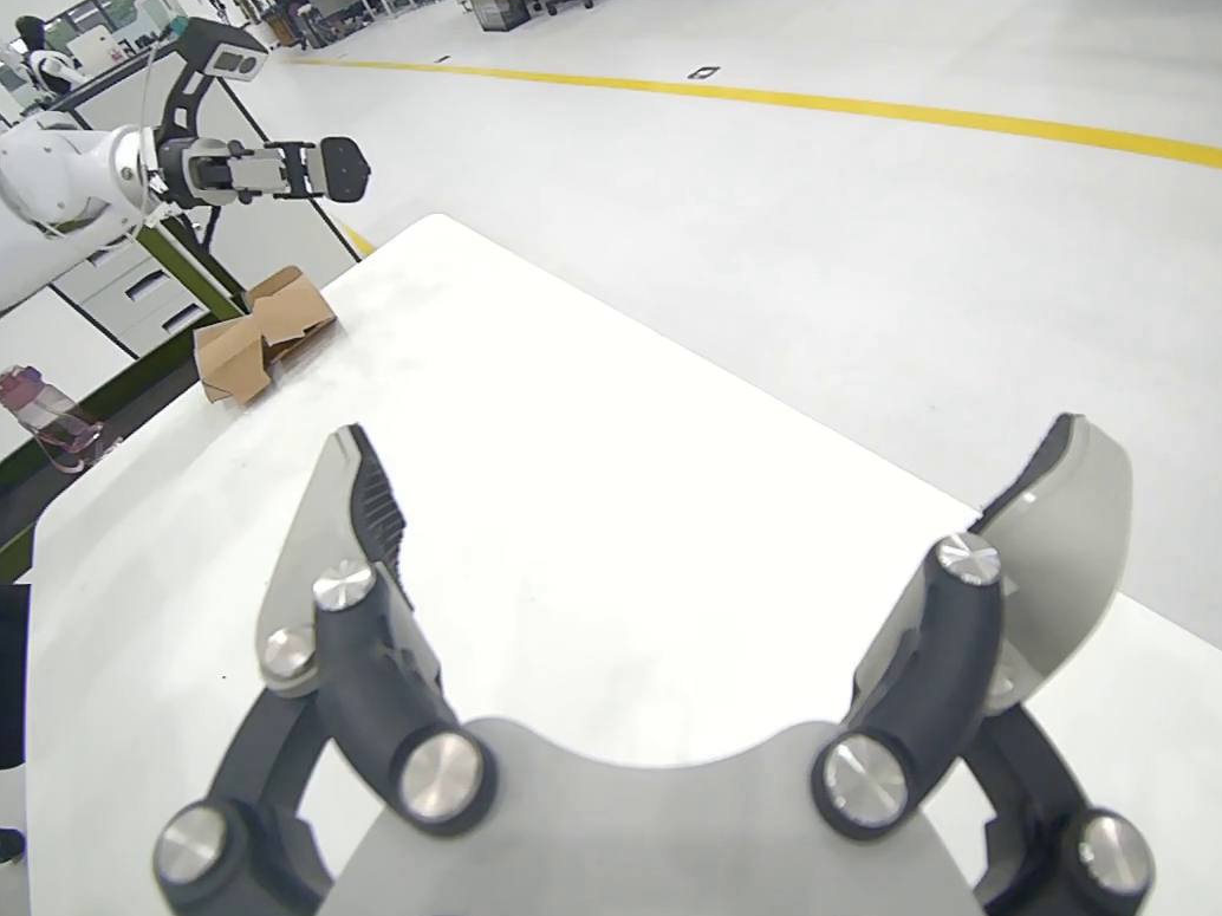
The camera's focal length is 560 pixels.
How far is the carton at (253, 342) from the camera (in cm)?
56.0
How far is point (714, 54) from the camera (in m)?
2.426
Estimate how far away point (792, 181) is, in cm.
169.4
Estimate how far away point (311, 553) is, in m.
0.087
